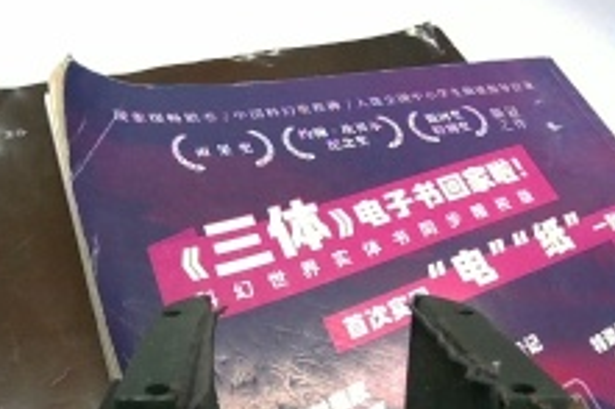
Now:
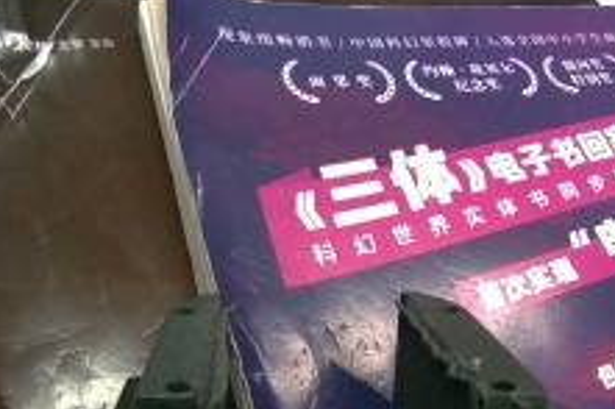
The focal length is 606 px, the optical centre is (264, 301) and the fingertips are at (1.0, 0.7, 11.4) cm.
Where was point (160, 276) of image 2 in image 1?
[66, 333]
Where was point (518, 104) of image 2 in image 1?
[385, 156]
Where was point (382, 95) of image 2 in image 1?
[261, 159]
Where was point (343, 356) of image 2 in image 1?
[224, 386]
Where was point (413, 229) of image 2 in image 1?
[287, 274]
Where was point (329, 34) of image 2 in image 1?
[214, 110]
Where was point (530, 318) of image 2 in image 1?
[390, 342]
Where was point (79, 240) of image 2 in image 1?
out of view
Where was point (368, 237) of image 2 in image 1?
[246, 284]
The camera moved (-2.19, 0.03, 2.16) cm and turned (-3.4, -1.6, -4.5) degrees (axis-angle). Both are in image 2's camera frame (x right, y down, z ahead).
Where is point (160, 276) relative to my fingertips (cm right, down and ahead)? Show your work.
In image 1: (66, 333)
Lens distortion: small
Without the rotation = (66, 333) rotated by (3.4, 1.6, 4.5) degrees = (84, 282)
Disparity in x = 84 - 160 = -76 px
Pixels from centre = 84 - 264 = -180 px
Depth = (focal length * move right - pixels from centre * move ahead) / disparity = (606 * (-2.19) - (-180) * 2.16) / (-76) = (-1327.14 - (-388.8)) / (-76) = -938.34 / (-76) = 12.3 cm
Right of the camera = (x - centre x) * depth / focal length = (160 - 264) * 12.3 / 606 = -2.1 cm
Down from the camera = (y - centre y) * depth / focal length = (276 - 301) * 12.3 / 606 = -0.5 cm
Offset = (right, down, depth) - fingertips = (-2.1, -0.5, 12.3) - (1.0, 0.7, 11.4) = (-3.1, -1.2, 0.9) cm
Between the fingers? maybe
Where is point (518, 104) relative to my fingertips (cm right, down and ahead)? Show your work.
In image 1: (385, 156)
Lens distortion: small
Without the rotation = (385, 156) rotated by (3.4, 1.6, 4.5) degrees = (417, 127)
Disparity in x = 417 - 518 = -101 px
Pixels from centre = 417 - 264 = 153 px
Depth = (focal length * move right - pixels from centre * move ahead) / disparity = (606 * (-2.19) - 153 * 2.16) / (-101) = (-1327.14 - 330.48) / (-101) = -1657.62 / (-101) = 16.4 cm
Right of the camera = (x - centre x) * depth / focal length = (518 - 264) * 16.4 / 606 = 6.9 cm
Down from the camera = (y - centre y) * depth / focal length = (104 - 301) * 16.4 / 606 = -5.3 cm
Offset = (right, down, depth) - fingertips = (6.9, -5.3, 16.4) - (1.0, 0.7, 11.4) = (5.9, -6.0, 5.0) cm
Between the fingers? no
